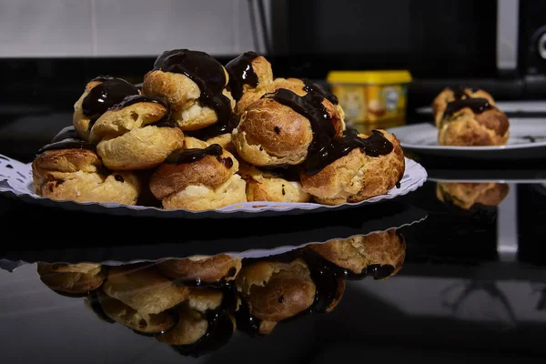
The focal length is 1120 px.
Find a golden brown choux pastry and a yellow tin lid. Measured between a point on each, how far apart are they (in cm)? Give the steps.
Golden brown choux pastry: pixel (284, 127), depth ≈ 68.5 cm
Yellow tin lid: pixel (369, 77), depth ≈ 134.8 cm
Offset in the image plane ≈ 14.4 cm
Depth offset = 134.8 - 68.5 = 66.3 cm
Straight-line distance = sqrt(offset in the image plane^2 + depth offset^2) = sqrt(14.4^2 + 66.3^2) = 67.8 cm
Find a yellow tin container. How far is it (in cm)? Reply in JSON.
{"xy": [371, 95], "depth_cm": 136.0}
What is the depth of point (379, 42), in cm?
174.9
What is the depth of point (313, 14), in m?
1.80
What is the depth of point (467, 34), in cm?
165.5
